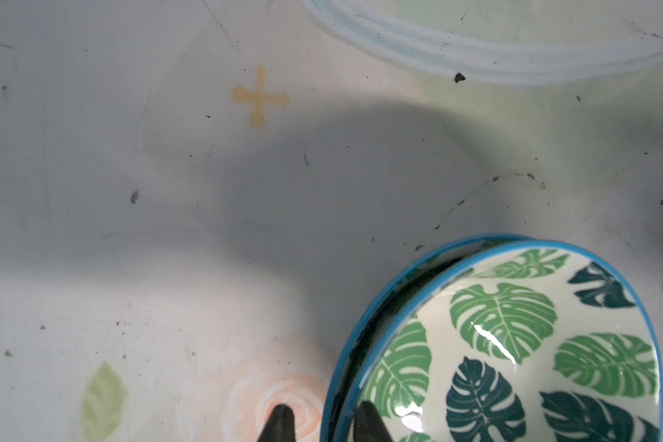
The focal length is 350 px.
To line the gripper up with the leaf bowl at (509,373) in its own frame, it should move 8.2 centimeters to the right and 4.4 centimeters down.
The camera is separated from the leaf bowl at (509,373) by 15.5 centimeters.
